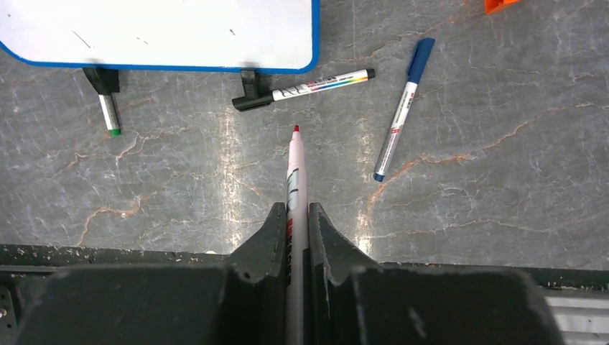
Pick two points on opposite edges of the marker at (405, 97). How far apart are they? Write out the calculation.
Real size ≈ 13.9 cm
Edge pixels: (376, 179), (427, 38)
Size in pixels = √((427 − 376)² + (179 − 38)²) = 150 px
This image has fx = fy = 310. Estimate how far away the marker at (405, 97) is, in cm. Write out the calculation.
Distance from the camera = focal length × real size / size in pixels = 310 × 13.9 / 150 = 28.7 cm
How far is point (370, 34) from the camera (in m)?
0.29
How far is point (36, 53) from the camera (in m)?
0.29
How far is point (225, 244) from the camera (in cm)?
34.9
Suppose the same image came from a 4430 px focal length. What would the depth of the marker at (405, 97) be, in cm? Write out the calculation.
Distance from the camera = focal length × real size / size in pixels = 4430 × 13.9 / 150 = 410.5 cm
